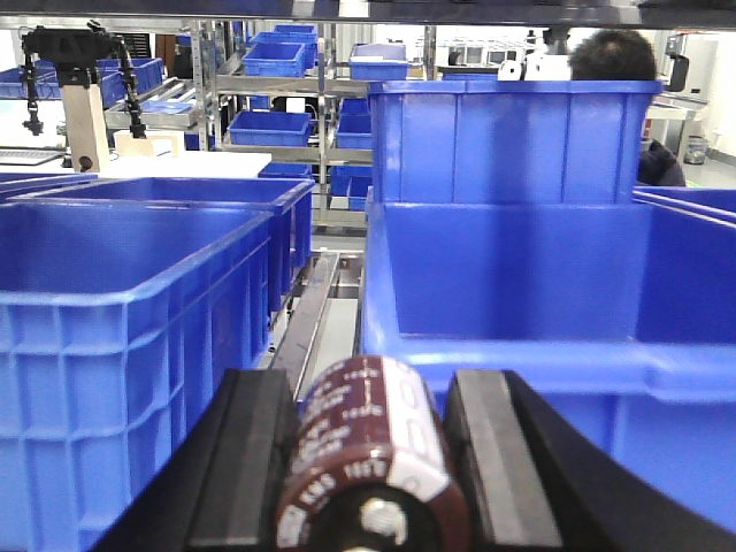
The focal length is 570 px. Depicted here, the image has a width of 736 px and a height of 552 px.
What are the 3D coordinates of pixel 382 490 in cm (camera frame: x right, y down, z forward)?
(0.3, 3.6, 8.8)

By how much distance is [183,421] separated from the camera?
39.1cm

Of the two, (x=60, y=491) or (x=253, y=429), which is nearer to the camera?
(x=253, y=429)

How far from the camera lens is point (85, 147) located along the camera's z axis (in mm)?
1817

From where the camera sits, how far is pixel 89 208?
0.680m

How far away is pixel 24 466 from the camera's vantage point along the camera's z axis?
0.305m

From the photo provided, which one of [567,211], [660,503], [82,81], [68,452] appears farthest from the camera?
[82,81]

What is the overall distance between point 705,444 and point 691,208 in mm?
420

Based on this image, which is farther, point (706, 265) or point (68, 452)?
point (706, 265)

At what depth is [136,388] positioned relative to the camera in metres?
0.317

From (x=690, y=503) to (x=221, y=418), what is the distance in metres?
0.277

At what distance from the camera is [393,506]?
0.087m

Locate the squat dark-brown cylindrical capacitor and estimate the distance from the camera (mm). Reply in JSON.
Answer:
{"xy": [370, 442], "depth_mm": 90}

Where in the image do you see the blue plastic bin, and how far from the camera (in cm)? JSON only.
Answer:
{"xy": [529, 360], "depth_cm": 22.2}

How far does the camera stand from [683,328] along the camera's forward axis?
23.00 inches

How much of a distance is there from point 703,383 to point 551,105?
0.484m

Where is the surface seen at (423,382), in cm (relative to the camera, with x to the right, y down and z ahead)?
(1.3, 2.6, 12.0)

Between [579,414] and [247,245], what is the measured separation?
14.44 inches

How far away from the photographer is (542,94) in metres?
0.649
